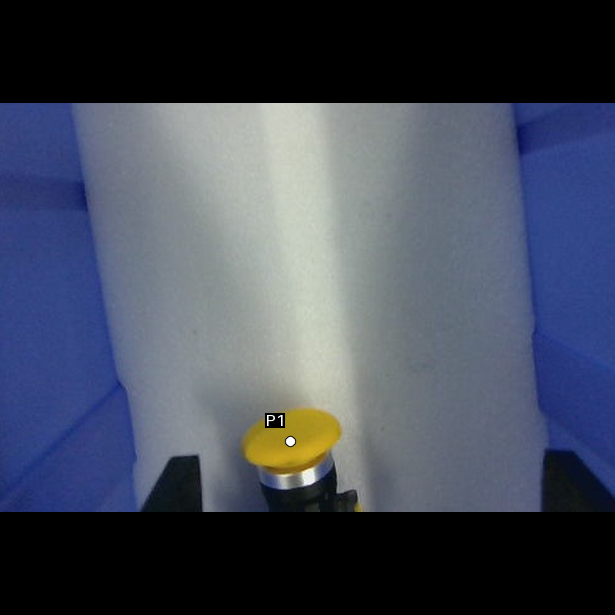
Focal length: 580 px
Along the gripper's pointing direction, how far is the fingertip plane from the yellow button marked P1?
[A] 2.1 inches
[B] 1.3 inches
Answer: A
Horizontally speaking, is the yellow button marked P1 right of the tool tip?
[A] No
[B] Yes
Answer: A
